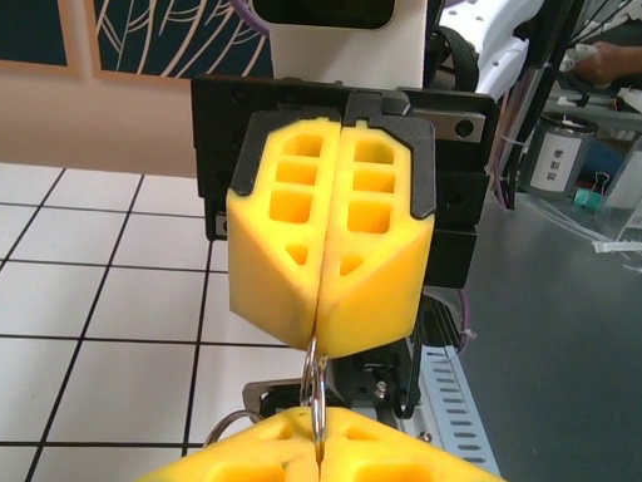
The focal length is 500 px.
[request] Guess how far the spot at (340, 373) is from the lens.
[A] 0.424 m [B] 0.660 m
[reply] A
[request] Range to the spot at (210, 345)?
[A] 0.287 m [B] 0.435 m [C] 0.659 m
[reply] B
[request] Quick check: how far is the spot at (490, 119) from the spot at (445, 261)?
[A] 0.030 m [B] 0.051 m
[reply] B
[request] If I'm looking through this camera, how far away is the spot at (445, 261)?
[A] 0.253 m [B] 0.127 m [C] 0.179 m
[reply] C
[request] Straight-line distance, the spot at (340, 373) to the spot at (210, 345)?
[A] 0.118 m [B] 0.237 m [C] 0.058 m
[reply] A
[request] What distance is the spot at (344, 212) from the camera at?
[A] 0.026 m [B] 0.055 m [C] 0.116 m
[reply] C
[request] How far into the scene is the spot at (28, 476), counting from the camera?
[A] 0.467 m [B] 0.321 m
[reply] B
